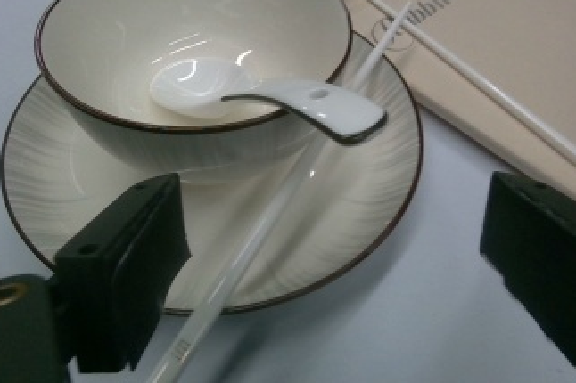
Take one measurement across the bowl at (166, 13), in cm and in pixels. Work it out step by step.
Real size ≈ 10.4 cm
Edges: (41, 68), (339, 68)
Apparent size = 339 - 41 = 298 px
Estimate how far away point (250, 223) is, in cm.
17.5
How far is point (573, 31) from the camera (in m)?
0.28
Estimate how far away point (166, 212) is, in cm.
8.6
